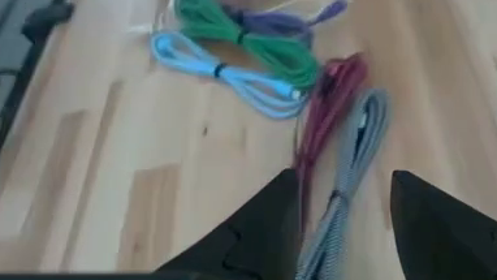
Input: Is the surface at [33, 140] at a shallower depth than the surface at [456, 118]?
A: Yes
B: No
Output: B
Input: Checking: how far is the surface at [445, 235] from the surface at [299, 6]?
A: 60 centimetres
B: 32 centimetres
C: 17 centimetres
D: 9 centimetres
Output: B
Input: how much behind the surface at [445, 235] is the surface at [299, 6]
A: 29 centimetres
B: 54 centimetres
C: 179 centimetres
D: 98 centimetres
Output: A
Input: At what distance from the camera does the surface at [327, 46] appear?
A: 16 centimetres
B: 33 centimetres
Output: B
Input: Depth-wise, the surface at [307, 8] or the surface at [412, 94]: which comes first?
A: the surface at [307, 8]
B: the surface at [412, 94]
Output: B
